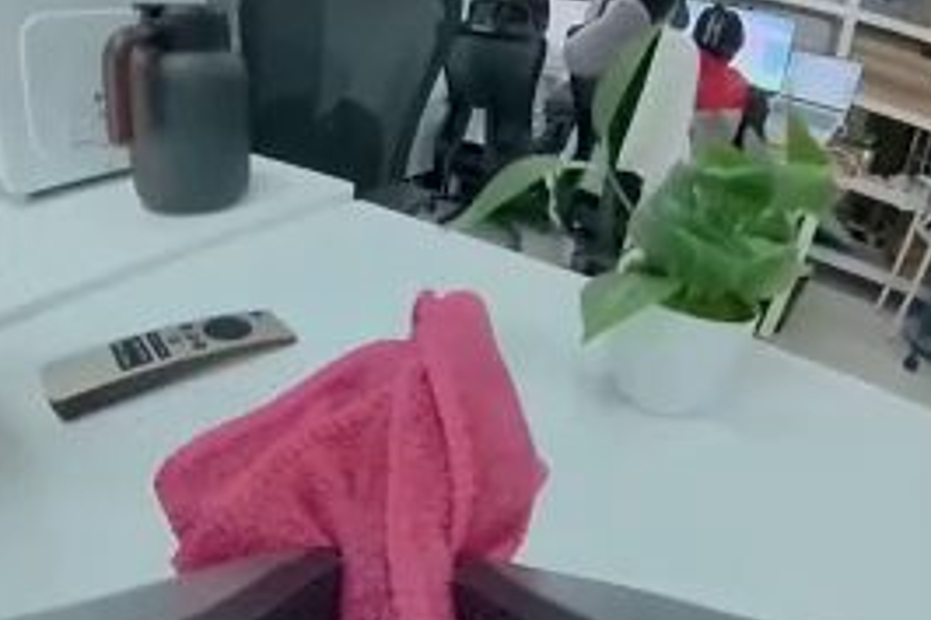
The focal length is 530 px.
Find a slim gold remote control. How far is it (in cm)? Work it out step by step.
Location: (166, 352)
Endpoints: (45, 396), (274, 317)
Apparent size = sqrt((274 - 45)**2 + (396 - 317)**2) = 242 px
Actual size ~ 16.3 cm
Depth = focal length * actual size / apparent size = 530 * 16.3 / 242 = 35.7 cm
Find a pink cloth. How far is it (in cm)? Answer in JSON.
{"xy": [369, 562], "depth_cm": 10.2}
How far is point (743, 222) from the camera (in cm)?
26.0
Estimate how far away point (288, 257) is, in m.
0.508
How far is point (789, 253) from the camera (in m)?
0.254
